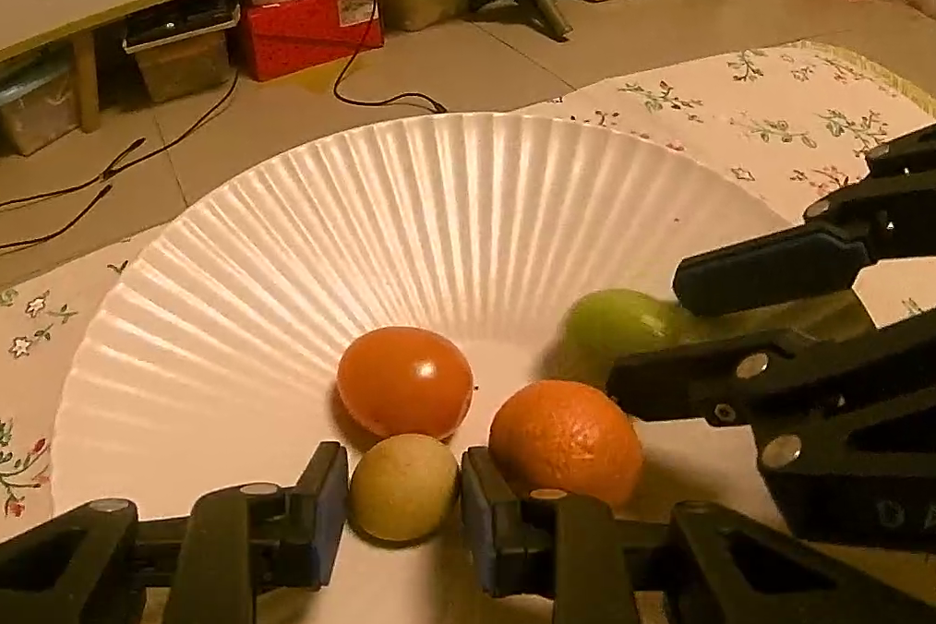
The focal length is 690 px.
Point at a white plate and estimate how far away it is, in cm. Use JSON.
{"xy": [467, 228], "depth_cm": 21.8}
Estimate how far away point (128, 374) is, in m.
0.168
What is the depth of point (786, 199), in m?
0.250
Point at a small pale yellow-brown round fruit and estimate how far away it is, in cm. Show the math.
Location: (401, 490)
Edges: (384, 541), (420, 434)
Apparent span = √((420 − 384)² + (541 − 434)²) = 113 px
Actual span ≈ 2.7 cm
Distance = focal length × actual span / apparent span = 690 × 2.7 / 113 = 16.5 cm
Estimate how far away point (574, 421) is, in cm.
14.4
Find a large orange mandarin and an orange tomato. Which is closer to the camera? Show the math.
Large orange mandarin: at (559, 432), depth ≈ 14.3 cm
Orange tomato: at (401, 378), depth ≈ 16.9 cm
Compare the depths: 14.3 < 16.9
Closer: large orange mandarin
